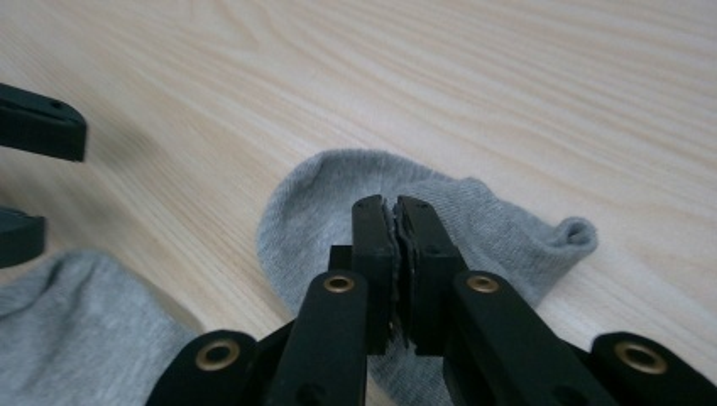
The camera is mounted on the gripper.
The photo places the surface at (447, 66) at a depth of 18 centimeters.
The distance from the camera to the surface at (159, 224) is 16 centimeters.
The distance from the camera to the surface at (636, 80) comes out to 17 centimeters.
In camera coordinates, the surface at (692, 161) has a depth of 14 centimeters.
The range from the camera to the surface at (606, 185) is 14 centimeters.
By my estimate, the surface at (229, 356) is 6 centimeters from the camera.
The surface at (572, 337) has a depth from the camera of 12 centimeters.
